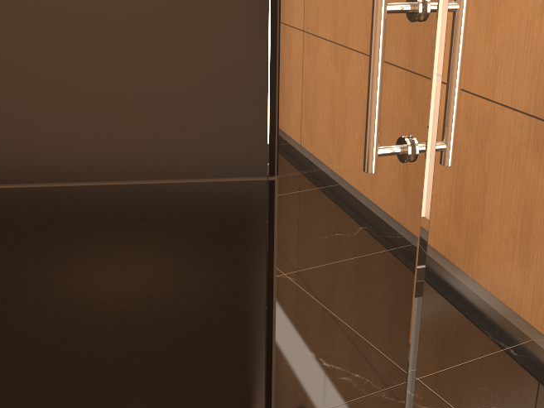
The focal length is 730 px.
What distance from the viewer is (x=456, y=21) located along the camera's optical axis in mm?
1227

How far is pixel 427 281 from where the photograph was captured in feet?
11.7

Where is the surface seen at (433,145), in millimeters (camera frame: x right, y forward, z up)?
(269, 1222, 98)

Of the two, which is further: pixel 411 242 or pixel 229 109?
pixel 229 109

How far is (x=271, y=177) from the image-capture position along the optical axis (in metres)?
2.07

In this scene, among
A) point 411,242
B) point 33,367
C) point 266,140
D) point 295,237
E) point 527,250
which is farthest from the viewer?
point 527,250

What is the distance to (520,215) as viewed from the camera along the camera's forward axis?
9.80ft

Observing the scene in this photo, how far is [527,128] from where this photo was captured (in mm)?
2878

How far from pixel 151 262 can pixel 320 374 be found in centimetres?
62

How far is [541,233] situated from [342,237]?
1.55 m

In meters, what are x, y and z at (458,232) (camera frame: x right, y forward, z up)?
(0.87, 3.45, -0.13)

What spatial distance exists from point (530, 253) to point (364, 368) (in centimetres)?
163

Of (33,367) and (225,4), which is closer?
(225,4)

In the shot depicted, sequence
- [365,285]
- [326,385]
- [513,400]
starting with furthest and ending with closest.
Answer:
1. [513,400]
2. [326,385]
3. [365,285]

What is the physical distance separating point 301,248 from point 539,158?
1.38 meters

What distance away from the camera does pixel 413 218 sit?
1.29m

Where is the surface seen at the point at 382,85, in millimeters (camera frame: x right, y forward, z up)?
(204, 1346, 218)

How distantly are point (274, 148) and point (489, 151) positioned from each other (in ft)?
4.78

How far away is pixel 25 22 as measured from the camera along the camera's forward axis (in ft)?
6.17

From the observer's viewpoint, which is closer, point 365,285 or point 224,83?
point 365,285

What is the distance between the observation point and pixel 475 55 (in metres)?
3.16

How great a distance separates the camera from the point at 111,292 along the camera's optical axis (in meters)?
2.18

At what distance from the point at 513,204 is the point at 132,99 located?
174cm
